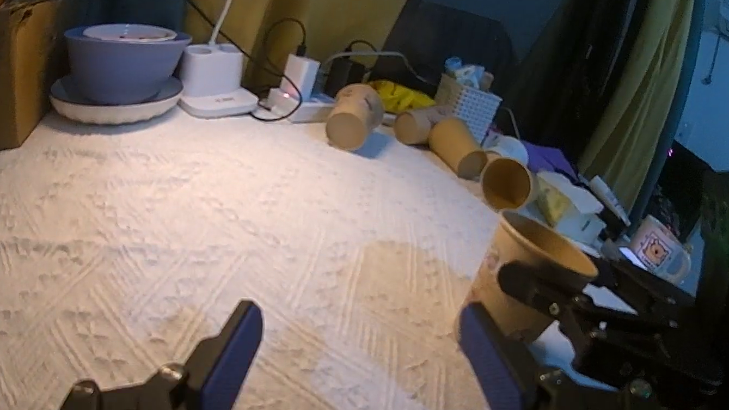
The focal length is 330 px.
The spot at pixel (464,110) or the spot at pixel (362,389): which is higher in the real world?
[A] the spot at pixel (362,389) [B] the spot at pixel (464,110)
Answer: [B] the spot at pixel (464,110)
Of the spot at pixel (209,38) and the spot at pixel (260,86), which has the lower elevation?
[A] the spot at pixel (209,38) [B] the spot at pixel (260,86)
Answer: [B] the spot at pixel (260,86)
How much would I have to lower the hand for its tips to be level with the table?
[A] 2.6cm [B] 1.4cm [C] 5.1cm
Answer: [C] 5.1cm
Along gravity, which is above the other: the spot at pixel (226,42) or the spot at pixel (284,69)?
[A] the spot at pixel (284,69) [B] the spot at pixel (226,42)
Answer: [B] the spot at pixel (226,42)
